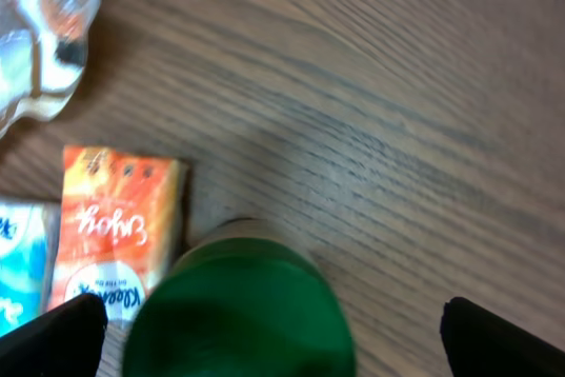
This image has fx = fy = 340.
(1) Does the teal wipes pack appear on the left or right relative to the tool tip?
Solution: Left
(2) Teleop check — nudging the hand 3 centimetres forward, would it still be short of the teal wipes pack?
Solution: Yes
